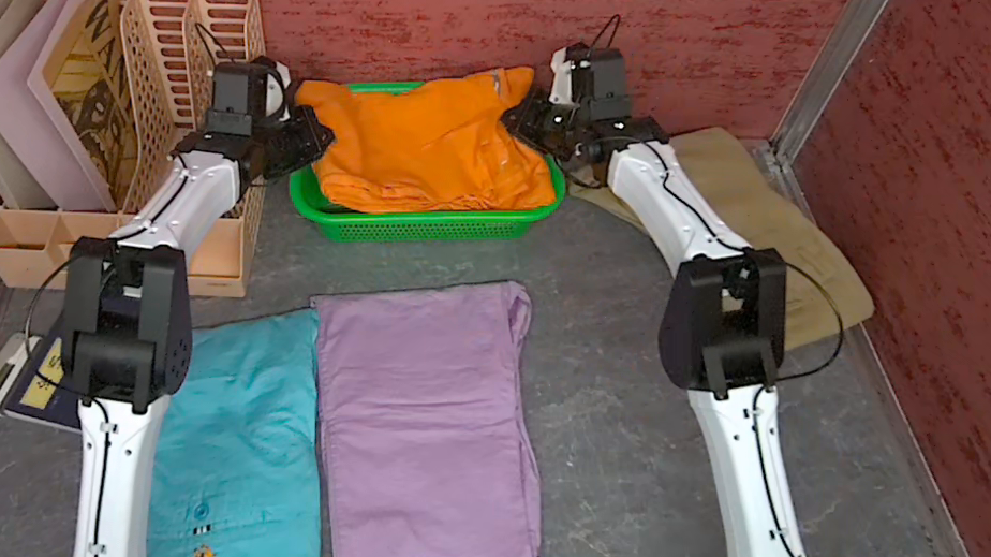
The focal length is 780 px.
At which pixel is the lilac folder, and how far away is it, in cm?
(59, 173), 97.5 cm
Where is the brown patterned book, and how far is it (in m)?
(86, 79), 0.998 m
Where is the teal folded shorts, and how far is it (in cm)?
(235, 532), 82.3 cm
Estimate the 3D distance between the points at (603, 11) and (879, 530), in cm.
71.6
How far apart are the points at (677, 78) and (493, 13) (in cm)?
31.4
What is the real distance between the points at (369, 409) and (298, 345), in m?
0.120
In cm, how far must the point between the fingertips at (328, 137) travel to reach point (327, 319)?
24.6
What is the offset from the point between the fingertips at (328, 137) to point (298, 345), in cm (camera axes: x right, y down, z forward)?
-3.1, 26.7, -9.5
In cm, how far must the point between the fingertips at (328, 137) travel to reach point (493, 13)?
28.9
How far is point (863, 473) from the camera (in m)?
0.907
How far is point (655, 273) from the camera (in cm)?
108.5
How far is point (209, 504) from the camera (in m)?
0.846
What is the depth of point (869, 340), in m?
1.070
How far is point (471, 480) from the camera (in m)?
0.874
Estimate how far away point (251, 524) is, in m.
0.829
